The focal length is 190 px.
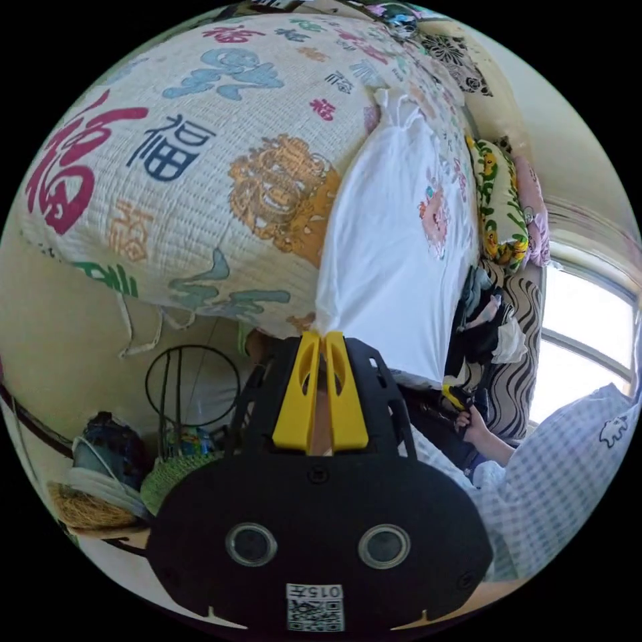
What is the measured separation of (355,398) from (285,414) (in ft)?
0.097

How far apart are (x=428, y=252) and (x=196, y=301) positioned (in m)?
0.428

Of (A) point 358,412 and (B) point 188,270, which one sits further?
(B) point 188,270

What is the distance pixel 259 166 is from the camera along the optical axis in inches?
5.21

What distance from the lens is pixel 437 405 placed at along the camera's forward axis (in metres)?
0.689

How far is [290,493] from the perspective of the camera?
4.0 centimetres

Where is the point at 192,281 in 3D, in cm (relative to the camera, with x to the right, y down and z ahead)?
(-12.3, -4.4, 14.9)

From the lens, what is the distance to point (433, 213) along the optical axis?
337mm

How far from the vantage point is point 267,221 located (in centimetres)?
15.3

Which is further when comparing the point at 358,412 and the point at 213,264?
the point at 213,264

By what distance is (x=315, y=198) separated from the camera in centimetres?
17.8

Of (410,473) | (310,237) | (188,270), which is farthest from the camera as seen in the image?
(310,237)

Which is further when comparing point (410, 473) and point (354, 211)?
point (354, 211)

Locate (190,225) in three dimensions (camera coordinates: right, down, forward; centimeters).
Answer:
(-10.7, -8.4, 11.6)

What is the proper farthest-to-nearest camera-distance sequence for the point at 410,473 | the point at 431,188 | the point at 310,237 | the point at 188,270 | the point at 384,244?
the point at 431,188
the point at 384,244
the point at 310,237
the point at 188,270
the point at 410,473

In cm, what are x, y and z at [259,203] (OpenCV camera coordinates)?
(-5.9, -11.4, 14.3)

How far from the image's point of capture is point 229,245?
0.463 ft

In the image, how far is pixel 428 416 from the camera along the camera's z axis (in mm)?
620

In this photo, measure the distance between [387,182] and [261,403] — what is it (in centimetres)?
31.4

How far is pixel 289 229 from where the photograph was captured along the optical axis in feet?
0.553

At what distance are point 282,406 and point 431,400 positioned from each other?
855mm

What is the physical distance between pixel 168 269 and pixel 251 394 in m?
0.145

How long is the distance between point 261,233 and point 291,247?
33mm
